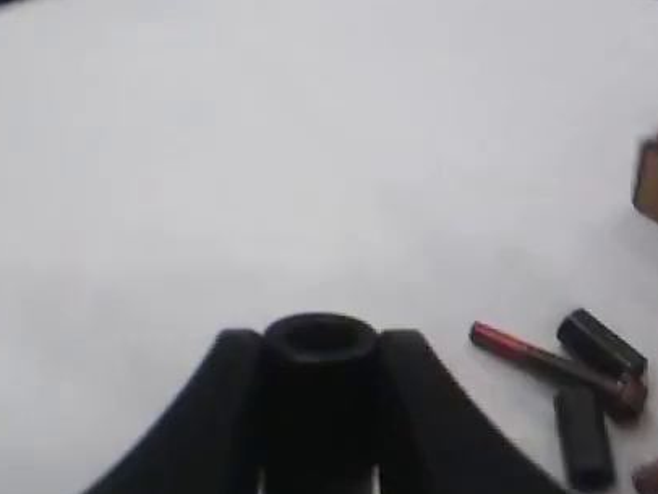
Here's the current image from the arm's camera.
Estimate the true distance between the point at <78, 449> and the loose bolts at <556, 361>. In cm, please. About 20 cm.
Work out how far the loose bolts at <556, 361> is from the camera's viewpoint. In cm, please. About 34 cm.
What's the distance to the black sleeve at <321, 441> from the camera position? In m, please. About 0.11 m.
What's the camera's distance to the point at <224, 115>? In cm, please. About 50 cm.
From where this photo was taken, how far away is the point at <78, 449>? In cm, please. About 33 cm.
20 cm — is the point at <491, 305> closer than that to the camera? No.
